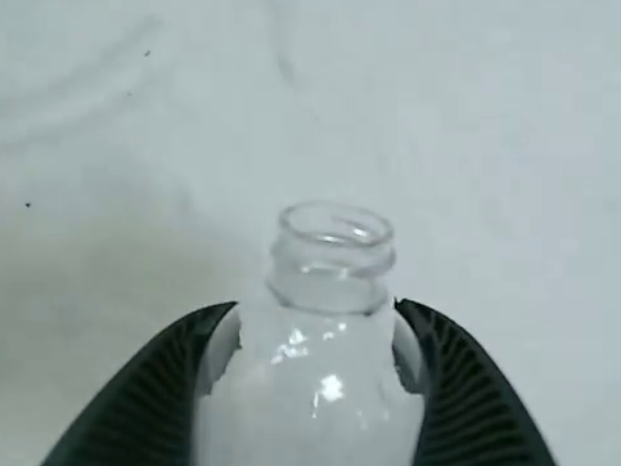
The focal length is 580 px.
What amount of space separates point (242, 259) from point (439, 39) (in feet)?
0.288

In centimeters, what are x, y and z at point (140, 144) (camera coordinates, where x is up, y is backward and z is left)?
(2.5, -16.9, 4.8)

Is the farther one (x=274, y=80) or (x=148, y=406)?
(x=274, y=80)

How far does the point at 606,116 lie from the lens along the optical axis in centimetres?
17.9

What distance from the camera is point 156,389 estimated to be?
0.100 m

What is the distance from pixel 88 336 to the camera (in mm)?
174

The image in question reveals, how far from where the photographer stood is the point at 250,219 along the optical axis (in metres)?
0.173

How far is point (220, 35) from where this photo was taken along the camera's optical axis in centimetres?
16.7

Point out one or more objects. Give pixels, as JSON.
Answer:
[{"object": "bottle", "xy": [311, 391]}]

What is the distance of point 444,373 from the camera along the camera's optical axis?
0.339ft

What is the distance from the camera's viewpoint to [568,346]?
0.188m

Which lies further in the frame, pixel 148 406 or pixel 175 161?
pixel 175 161

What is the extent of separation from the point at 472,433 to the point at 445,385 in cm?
1.3

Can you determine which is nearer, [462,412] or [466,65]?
[462,412]

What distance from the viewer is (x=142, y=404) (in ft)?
0.316

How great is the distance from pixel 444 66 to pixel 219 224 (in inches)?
3.22

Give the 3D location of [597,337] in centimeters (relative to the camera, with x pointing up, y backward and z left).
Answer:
(-3.5, -18.9, -9.5)
